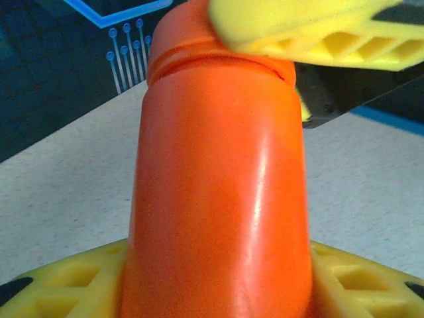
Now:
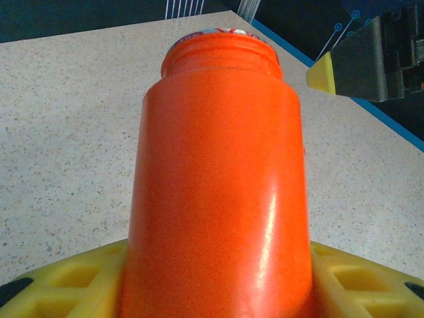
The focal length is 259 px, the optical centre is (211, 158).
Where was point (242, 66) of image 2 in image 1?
moved
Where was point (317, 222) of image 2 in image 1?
hidden
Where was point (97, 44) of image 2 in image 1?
[54, 151]
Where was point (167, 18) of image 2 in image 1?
[121, 92]
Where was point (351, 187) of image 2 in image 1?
[374, 213]
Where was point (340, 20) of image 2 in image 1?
hidden
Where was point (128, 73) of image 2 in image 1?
[96, 172]
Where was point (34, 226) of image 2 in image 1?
out of view
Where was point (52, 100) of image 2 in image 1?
[18, 242]
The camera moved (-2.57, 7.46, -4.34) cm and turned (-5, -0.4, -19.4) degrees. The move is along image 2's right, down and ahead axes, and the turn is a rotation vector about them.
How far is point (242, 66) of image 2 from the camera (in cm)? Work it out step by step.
Match in image 1: it moved, so can't triangulate
Depth ≈ 7.0 cm
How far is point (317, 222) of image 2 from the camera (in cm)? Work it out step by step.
Match in image 1: hidden, so can't triangulate
Depth ≈ 35.9 cm
